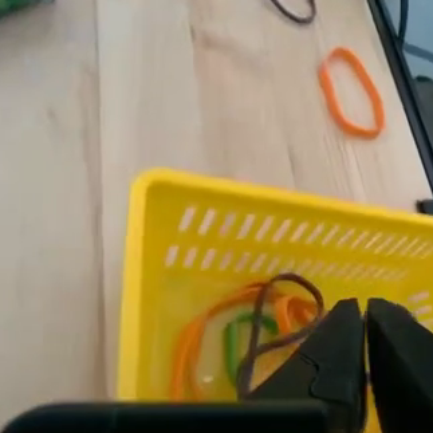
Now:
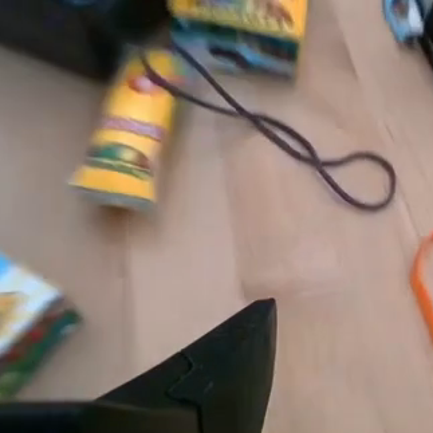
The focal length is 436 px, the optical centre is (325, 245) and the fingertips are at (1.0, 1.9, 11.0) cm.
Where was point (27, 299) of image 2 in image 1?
out of view
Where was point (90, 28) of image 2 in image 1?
out of view
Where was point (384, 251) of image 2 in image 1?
[301, 48]
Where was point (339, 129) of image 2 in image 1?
out of view
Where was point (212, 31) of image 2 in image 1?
out of view
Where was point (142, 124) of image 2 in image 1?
out of view
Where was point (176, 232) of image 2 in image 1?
out of view
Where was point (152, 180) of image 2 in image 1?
out of view
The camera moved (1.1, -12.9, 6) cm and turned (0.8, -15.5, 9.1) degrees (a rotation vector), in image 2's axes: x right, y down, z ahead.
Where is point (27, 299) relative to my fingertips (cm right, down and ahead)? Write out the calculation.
In image 1: out of view, so can't triangulate
Depth ≈ 14.7 cm
Right of the camera ≈ -10.2 cm
Down from the camera ≈ 1.8 cm
From the fingertips = (right, down, depth) - fingertips = (-10.2, 1.8, 14.7) - (1.0, 1.9, 11.0) = (-11.2, -0.1, 3.7) cm
Would closing now pinch that exact spot? no
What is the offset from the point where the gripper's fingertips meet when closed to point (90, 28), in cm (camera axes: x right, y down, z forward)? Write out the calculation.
In image 1: out of view, so can't triangulate
Depth ≈ 19.0 cm
Right of the camera ≈ -10.4 cm
Down from the camera ≈ -9.6 cm
From the fingertips = (right, down, depth) - fingertips = (-10.4, -9.6, 19.0) - (1.0, 1.9, 11.0) = (-11.4, -11.5, 8.0) cm
Would closing now pinch that exact spot? no
